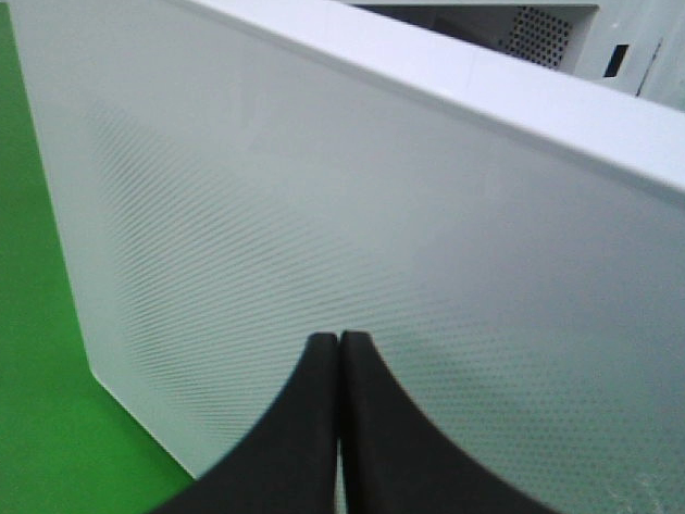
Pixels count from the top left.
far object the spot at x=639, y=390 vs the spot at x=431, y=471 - The spot at x=639, y=390.
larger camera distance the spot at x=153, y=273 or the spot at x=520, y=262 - The spot at x=153, y=273.
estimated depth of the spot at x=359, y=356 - 104 mm.
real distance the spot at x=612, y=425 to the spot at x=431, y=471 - 62 mm.
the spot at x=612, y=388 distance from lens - 109 mm.
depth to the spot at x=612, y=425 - 113 mm.
